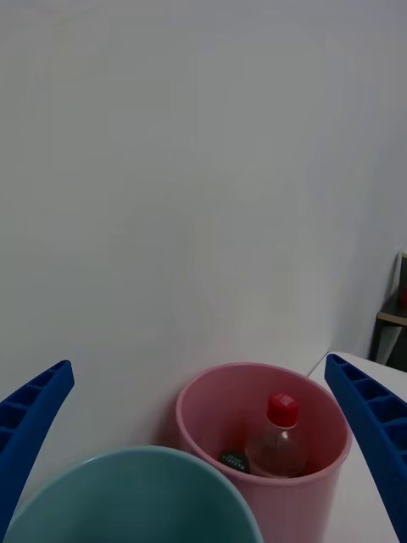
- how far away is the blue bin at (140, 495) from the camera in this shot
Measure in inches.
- 10.6 in
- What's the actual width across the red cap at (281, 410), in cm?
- 3.1 cm
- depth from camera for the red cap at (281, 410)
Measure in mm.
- 344 mm
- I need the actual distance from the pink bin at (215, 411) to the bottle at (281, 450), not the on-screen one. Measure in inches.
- 3.3 in
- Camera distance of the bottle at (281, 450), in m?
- 0.348 m
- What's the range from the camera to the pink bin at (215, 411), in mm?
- 391 mm
